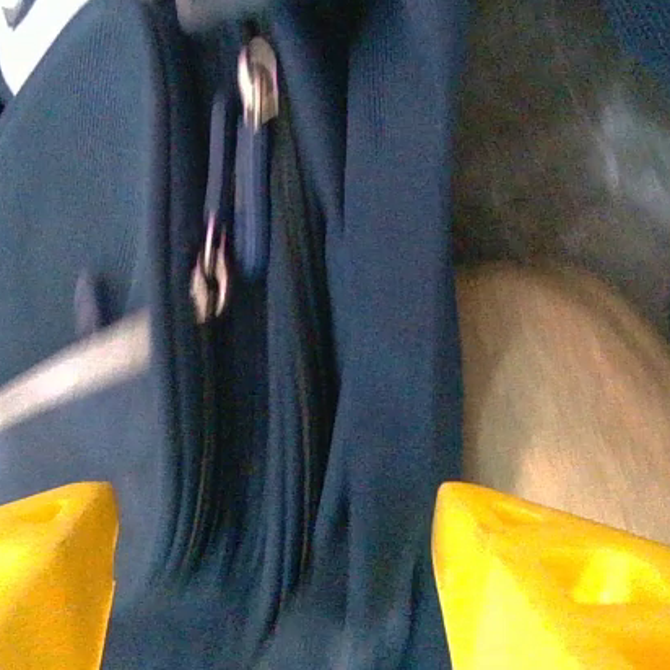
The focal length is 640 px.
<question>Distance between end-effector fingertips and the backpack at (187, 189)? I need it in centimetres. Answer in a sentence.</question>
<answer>Distance is 6.8 centimeters.</answer>
